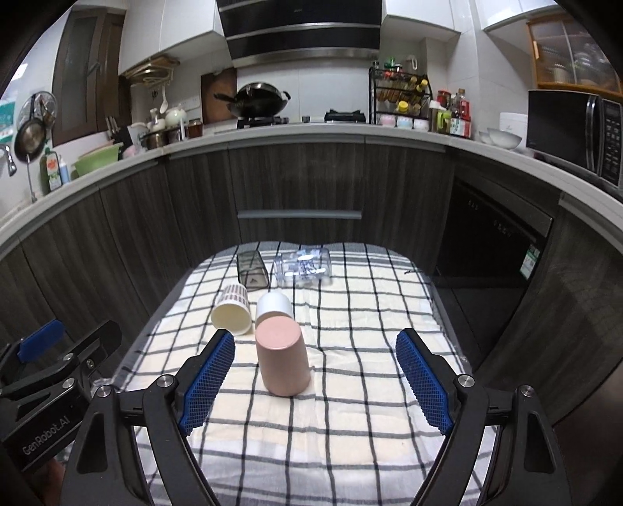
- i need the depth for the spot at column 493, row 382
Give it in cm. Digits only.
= 52.7
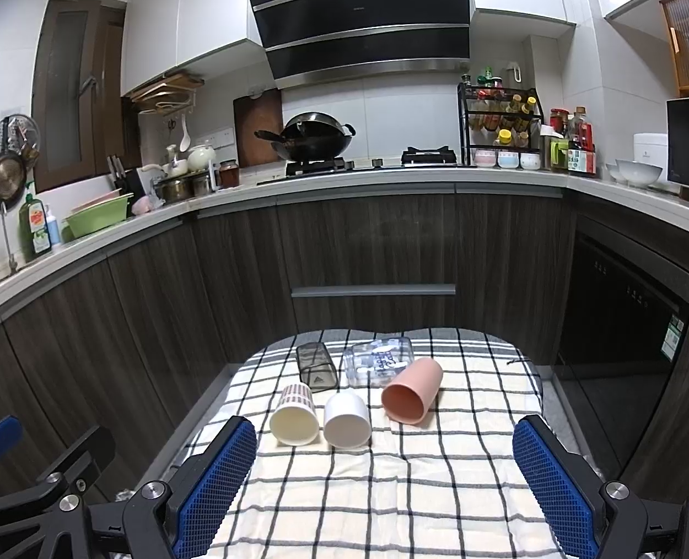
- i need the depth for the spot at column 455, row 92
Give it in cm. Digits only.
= 136.5
